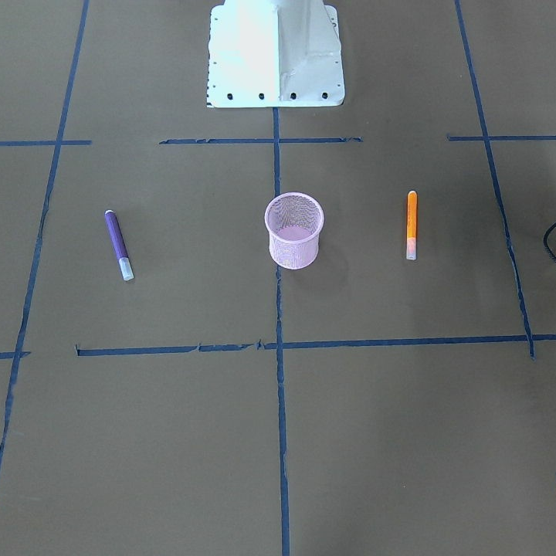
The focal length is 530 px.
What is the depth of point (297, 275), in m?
0.885
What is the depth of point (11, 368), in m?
0.806
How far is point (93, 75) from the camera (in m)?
1.039
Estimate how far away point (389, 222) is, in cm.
93.2
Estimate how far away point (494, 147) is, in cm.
101.4
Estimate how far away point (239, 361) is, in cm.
82.1
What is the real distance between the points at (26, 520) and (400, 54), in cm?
104.9
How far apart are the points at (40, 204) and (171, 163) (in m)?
0.232
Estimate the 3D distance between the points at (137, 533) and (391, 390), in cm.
40.9
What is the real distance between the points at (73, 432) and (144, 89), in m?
0.644
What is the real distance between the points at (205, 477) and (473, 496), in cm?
38.2
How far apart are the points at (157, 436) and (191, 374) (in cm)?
10.1
